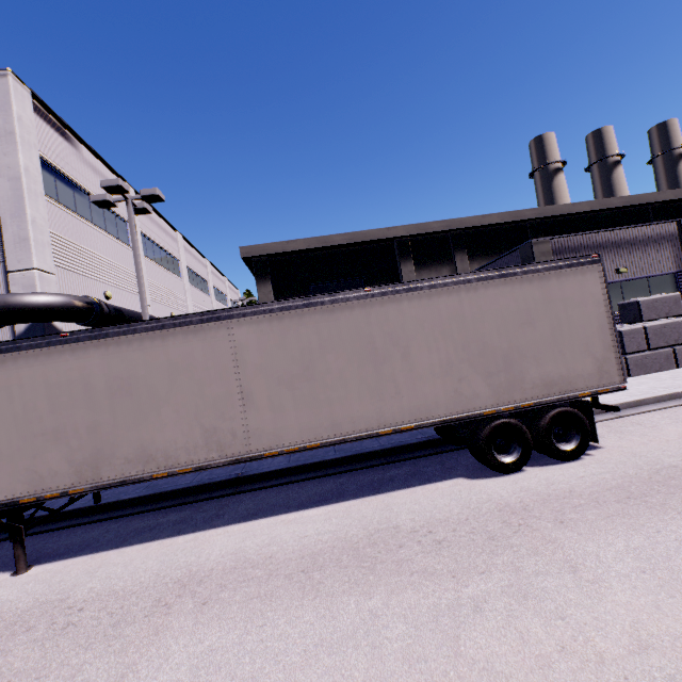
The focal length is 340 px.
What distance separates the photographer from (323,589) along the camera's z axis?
4273mm

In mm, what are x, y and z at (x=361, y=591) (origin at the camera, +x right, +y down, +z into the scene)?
(251, 3036, 4125)

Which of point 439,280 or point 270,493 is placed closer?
point 439,280

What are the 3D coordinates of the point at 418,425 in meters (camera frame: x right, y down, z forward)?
(1.48, 1.62, 6.51)

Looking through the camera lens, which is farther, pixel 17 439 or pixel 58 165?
pixel 58 165

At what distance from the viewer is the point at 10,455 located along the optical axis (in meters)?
5.89

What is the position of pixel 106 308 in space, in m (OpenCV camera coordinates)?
(-9.46, -1.31, 13.73)

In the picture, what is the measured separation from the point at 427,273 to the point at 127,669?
78.1ft

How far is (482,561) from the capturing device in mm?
4320

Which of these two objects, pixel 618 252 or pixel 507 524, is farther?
pixel 618 252

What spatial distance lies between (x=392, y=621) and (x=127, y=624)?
3301 millimetres

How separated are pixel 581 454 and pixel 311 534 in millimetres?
5486

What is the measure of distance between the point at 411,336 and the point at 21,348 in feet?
23.0

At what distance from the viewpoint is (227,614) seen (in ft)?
13.5

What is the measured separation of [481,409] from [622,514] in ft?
8.14

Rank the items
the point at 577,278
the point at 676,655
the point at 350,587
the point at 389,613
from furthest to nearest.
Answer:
the point at 577,278 → the point at 350,587 → the point at 389,613 → the point at 676,655

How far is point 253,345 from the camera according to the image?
634 cm

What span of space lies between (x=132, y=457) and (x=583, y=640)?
6.62 m

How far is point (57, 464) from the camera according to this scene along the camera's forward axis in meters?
5.95

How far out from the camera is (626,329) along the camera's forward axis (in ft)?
41.5

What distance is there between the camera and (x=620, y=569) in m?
3.80

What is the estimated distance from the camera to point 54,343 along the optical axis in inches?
237

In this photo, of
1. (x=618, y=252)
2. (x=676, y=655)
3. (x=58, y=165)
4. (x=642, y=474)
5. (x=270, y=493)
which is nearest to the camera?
(x=676, y=655)
